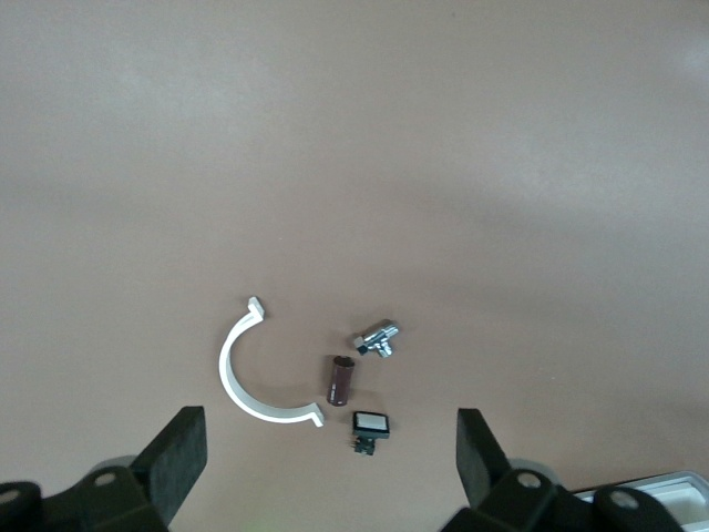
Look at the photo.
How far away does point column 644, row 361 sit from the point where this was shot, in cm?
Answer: 61.0 centimeters
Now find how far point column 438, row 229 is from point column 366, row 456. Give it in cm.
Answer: 34.8 centimeters
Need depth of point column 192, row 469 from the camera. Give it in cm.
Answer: 13.7 centimeters
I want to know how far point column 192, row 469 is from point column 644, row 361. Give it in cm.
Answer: 66.5 centimeters
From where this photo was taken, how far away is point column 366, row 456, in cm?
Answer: 63.0 centimeters
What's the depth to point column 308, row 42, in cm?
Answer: 46.8 centimeters
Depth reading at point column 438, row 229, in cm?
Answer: 53.8 centimeters
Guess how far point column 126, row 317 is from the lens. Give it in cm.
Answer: 54.9 centimeters
